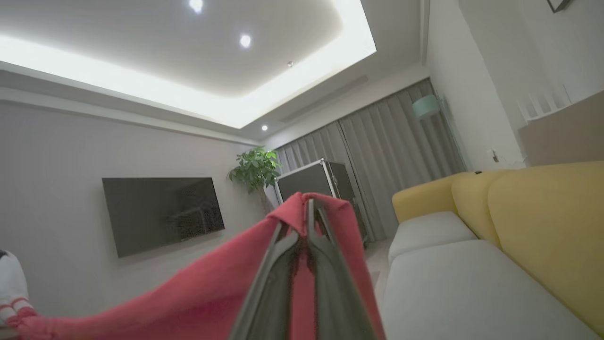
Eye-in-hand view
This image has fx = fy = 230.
Find the depth of the grey seat seen at (472, 292).
A: 0.5 m B: 0.8 m
Answer: B
What's the depth of the wall television seen at (162, 213) in this frame?
A: 1.5 m B: 3.6 m C: 2.3 m D: 1.0 m
Answer: C
How far off is the grey seat seen at (472, 292) from the wall television seen at (162, 213)?
A: 2.5 m B: 1.7 m
Answer: A
